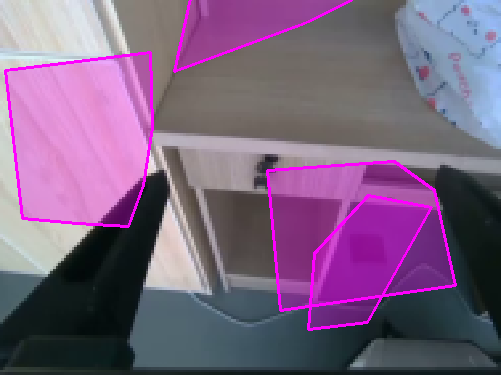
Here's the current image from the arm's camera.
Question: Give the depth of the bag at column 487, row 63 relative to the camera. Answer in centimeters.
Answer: It's about 42.2 cm away.

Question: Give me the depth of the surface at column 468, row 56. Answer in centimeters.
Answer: That's 44.0 cm.

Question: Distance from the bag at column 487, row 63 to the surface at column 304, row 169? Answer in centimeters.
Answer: The distance is about 28.0 cm.

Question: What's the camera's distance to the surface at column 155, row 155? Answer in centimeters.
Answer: Somewhere near 53.7 cm.

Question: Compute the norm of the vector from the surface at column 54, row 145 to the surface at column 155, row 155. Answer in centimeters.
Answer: I get 15.6 cm.

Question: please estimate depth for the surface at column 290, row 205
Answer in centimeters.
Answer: It's about 111.9 cm away.

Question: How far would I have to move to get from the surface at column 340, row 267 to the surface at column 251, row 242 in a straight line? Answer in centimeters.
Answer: It's about 32.7 cm.

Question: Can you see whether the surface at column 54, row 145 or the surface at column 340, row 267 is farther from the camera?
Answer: The more distant is the surface at column 340, row 267.

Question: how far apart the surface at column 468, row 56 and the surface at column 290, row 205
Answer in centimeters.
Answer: Estimated: 73.5 cm.

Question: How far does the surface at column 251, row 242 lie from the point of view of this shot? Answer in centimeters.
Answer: Estimated at 103.9 cm.

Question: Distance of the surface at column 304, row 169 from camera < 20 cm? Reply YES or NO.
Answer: NO

